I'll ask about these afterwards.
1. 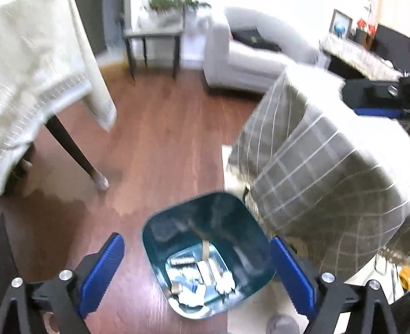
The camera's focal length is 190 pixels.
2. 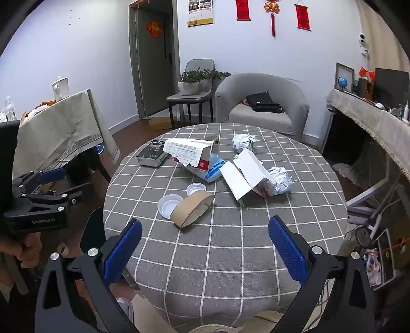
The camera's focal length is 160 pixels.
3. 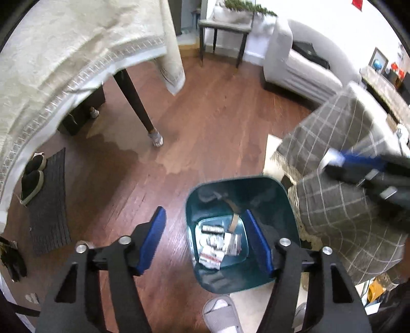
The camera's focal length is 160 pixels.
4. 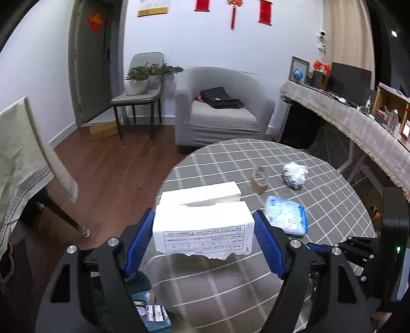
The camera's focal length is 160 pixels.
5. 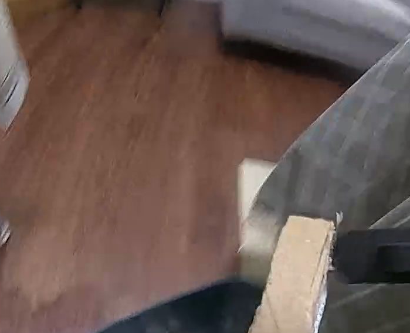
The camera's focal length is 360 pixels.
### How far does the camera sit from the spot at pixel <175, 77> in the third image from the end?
About 40 cm.

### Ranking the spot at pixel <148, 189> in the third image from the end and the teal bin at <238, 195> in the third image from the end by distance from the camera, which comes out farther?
That's the spot at pixel <148, 189> in the third image from the end.

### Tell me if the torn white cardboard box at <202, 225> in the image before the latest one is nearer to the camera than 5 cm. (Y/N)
N

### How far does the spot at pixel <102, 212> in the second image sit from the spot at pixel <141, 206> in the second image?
I'd say 46 cm.

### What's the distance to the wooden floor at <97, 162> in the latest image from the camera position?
80 cm.

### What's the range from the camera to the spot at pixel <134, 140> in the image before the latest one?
Approximately 140 cm.

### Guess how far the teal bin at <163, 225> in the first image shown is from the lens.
Estimated at 42 cm.

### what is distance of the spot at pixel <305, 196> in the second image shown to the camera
Roughly 23 cm.

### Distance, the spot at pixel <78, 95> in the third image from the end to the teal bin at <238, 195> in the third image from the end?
Around 44 cm, point to point.

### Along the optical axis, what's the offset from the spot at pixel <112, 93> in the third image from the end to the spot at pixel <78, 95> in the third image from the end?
Looks like -73 cm.

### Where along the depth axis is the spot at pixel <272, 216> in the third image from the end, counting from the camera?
I'd estimate 37 cm.

